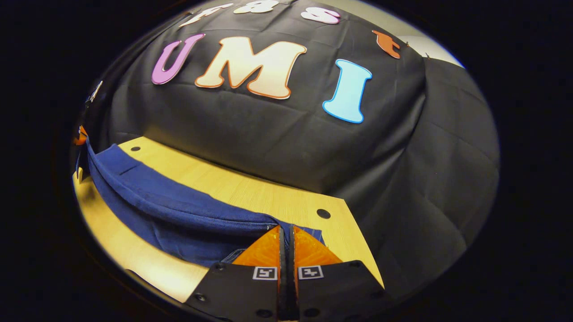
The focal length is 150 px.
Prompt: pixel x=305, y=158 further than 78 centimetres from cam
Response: No.

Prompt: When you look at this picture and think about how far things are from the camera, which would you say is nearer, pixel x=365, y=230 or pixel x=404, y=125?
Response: Pixel x=404, y=125.

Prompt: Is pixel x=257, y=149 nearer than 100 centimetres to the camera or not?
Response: Yes.

